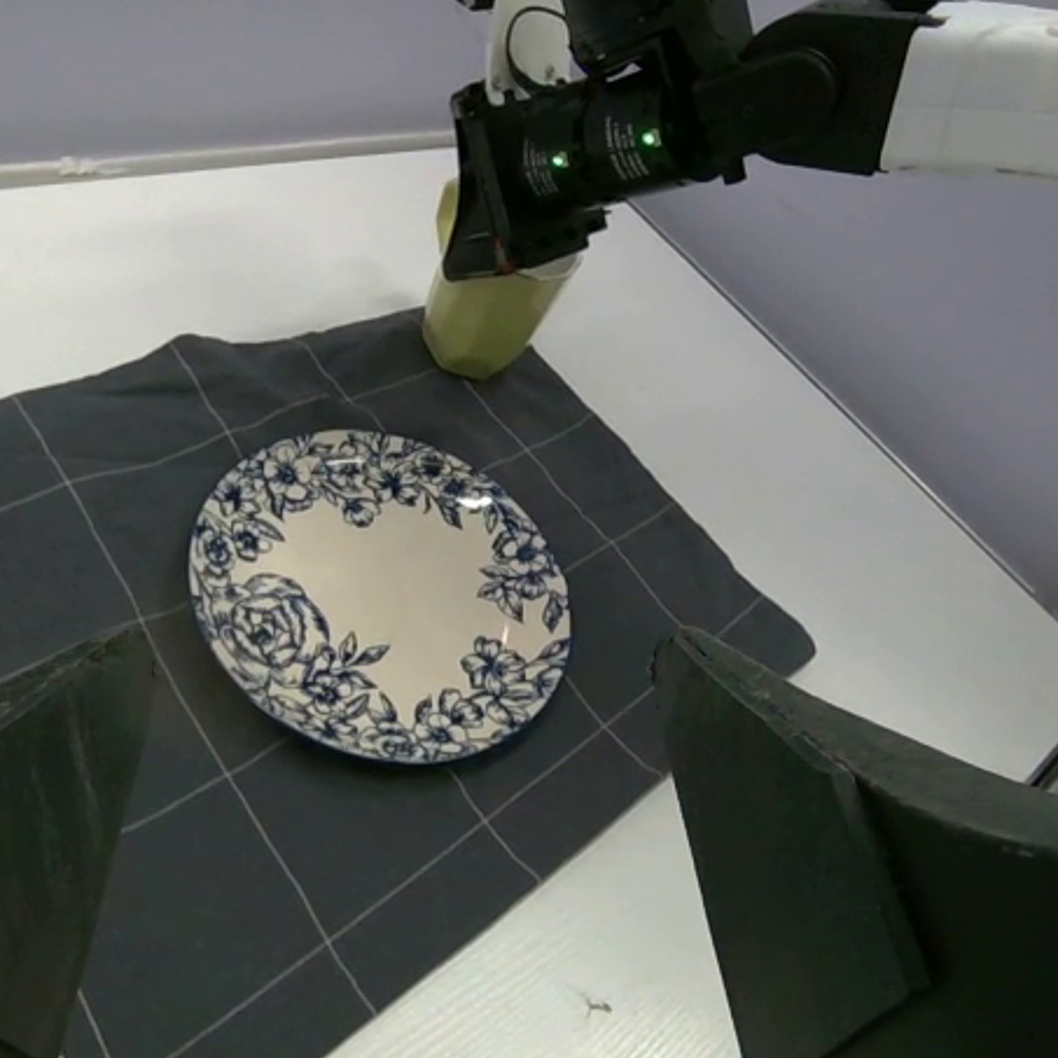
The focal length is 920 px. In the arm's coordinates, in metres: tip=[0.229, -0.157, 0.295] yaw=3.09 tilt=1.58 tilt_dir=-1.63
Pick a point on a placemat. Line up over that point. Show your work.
Placemat: at (295, 881)
Where the gripper would land: (204, 1013)
Error right in the image: about 0.031 m
Error up in the image: about 0.056 m
Image right, in the arm's axes = (cos(yaw), sin(yaw)) = (cos(3.09), sin(3.09)) = (-0.999, 0.052)
Image up, in the arm's axes = (-sin(yaw), cos(yaw)) = (-0.052, -0.999)
Move = error right * image right + error up * image up = 0.031 * (-0.999, 0.052) + 0.056 * (-0.052, -0.999) = (-0.034, -0.054) m
New position = tip + move = (0.229, -0.157) + (-0.034, -0.054) = (0.195, -0.211) m
Length of the move = sqrt((-0.034)^2 + (-0.054)^2) = 0.064 m
Lined up before the move (within 0.02 m)? 0.064 >= 0.02, so no
